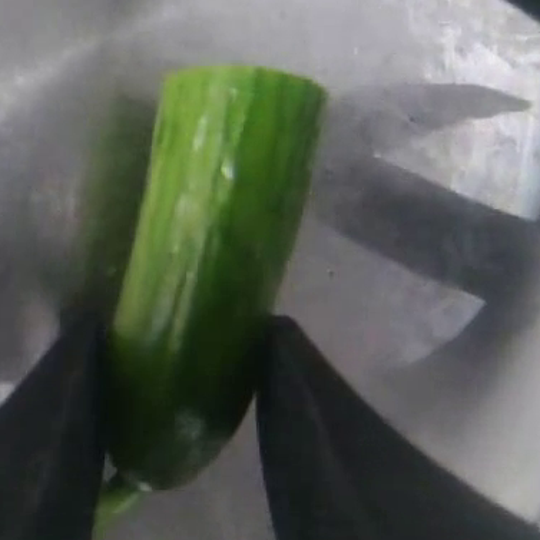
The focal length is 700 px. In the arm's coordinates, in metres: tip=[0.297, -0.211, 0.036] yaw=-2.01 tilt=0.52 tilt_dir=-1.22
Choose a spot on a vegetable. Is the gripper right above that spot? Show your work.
Vegetable: pixel (211, 272)
Where the gripper would land: (181, 371)
Offset right in the picture ≈ -0.004 m
Offset up in the picture ≈ 0.019 m
Picture right, in the arm's axes = (cos(yaw), sin(yaw)) = (cos(-2.01), sin(-2.01)) = (-0.425, -0.905)
Picture up, in the arm's axes = (-sin(yaw), cos(yaw)) = (0.905, -0.425)
Move = offset right × picture right + offset up × picture up = -0.004 × (-0.425, -0.905) + 0.019 × (0.905, -0.425) = (0.019, -0.004) m
Target = tip + move = (0.297, -0.211) + (0.019, -0.004) = (0.316, -0.215) m
Length of the move = √(0.019² + (-0.004)²) = 0.019 m
Lined up (within 0.02 m)? 0.019 < 0.02, so yes
